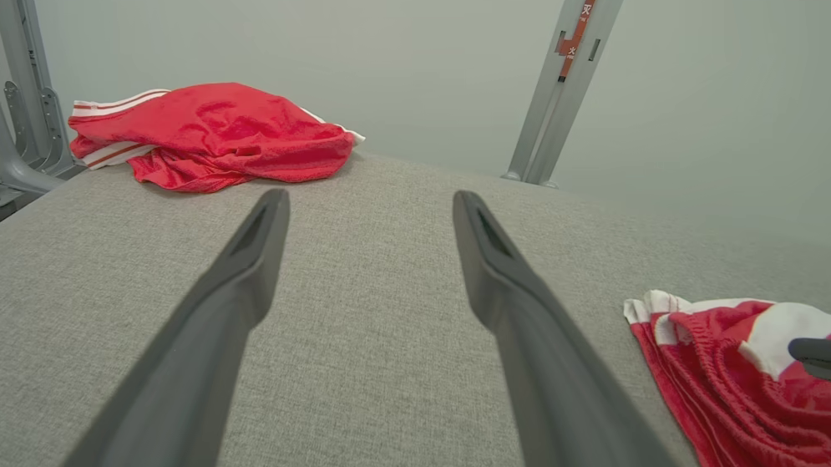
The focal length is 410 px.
the garment at (204,137) camera range: 395 mm.
the garment at (204,137) estimated length: 261 mm.
